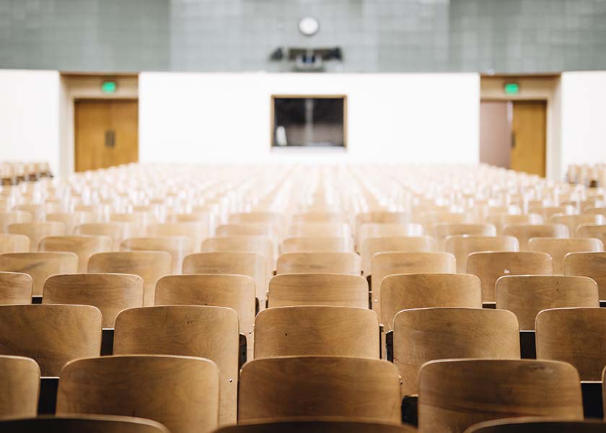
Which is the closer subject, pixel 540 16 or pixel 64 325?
pixel 64 325

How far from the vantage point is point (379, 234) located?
5195mm

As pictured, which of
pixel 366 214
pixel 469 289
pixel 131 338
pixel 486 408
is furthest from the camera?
pixel 366 214

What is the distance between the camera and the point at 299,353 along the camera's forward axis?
2598 millimetres

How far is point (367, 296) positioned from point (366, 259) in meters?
1.20

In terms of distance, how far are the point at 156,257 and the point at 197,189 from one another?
5.41 m

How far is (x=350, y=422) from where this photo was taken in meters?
1.52

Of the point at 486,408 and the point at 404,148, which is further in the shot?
the point at 404,148

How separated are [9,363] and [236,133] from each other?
56.3 feet

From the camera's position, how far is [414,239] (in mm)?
4562

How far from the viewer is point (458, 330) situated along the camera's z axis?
2.57m

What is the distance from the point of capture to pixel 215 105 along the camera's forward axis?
61.9ft

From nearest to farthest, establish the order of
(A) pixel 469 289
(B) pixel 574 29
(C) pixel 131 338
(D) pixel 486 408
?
(D) pixel 486 408 < (C) pixel 131 338 < (A) pixel 469 289 < (B) pixel 574 29

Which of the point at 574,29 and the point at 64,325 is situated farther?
the point at 574,29

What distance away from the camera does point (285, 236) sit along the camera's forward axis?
5.95m

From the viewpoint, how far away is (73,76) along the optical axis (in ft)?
64.4

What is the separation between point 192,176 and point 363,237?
288 inches

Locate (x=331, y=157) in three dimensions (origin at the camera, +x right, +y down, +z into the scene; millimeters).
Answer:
(762, -1572, 19078)

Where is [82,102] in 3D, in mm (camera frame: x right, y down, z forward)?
(-6335, -3266, 20516)

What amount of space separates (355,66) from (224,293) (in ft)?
52.4

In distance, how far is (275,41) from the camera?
18.5 meters

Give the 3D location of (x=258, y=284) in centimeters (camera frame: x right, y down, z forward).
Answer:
(-25, 38, 399)

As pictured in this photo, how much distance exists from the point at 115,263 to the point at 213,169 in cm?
1120
